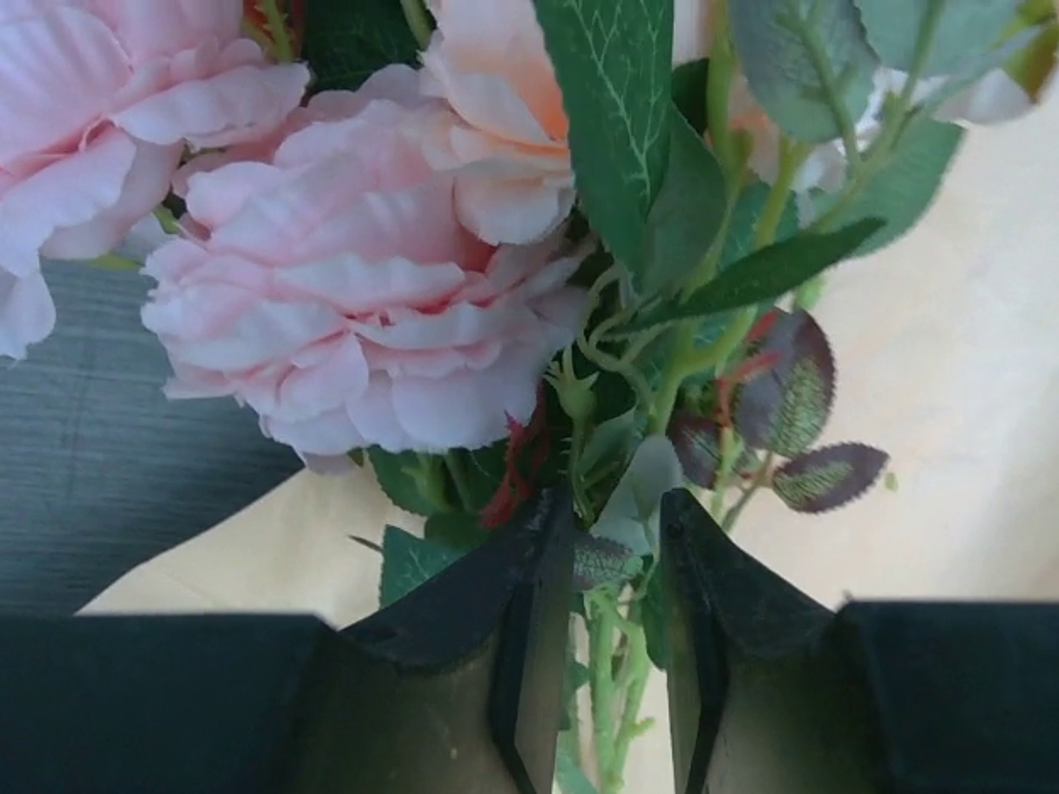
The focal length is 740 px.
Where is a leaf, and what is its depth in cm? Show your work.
Location: (832, 474)
Edges: (777, 495), (888, 458)
Size in the image = √((888 − 777)² + (495 − 458)²) = 117 px
Physical size ≈ 2.9 cm
Distance from the camera = focal length × physical size / size in the image = 740 × 2.9 / 117 = 18.3 cm
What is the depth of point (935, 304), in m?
0.215
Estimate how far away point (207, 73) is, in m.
0.113
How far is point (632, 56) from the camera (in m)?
0.097
